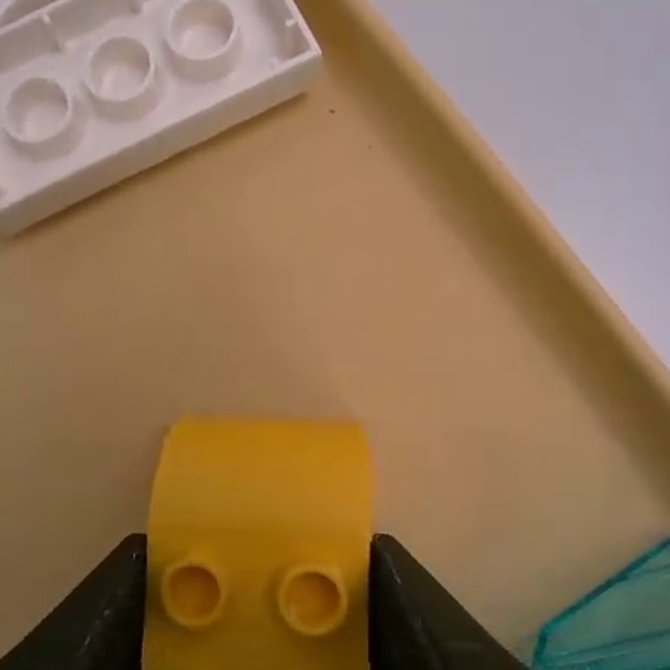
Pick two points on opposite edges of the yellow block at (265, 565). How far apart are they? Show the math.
Physical size ≈ 3.1 cm
Opposite edges: (148, 564), (368, 566)
Apparent size = sqrt((368 - 148)^2 + (566 - 564)^2) = 220 px
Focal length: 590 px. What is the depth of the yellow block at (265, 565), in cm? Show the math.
Depth = focal length * physical size / apparent size = 590 * 3.1 / 220 = 8.3 cm
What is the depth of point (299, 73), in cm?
10.4
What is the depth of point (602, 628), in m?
0.091
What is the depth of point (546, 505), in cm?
9.9
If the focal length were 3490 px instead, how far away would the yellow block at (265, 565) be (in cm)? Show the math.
Depth = focal length * physical size / apparent size = 3490 * 3.1 / 220 = 49.2 cm
